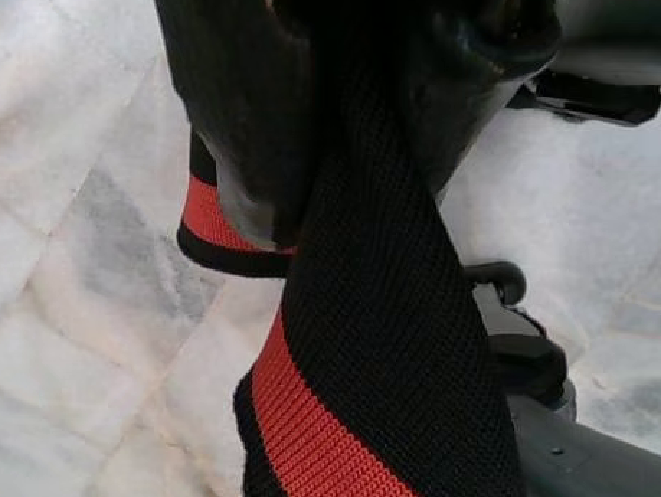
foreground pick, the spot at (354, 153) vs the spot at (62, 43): the spot at (354, 153)
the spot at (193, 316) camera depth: 0.825m
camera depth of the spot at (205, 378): 0.843m
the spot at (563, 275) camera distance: 0.779m
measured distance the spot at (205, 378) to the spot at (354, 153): 0.827m
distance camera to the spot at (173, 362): 0.842m
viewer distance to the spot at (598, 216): 0.765m
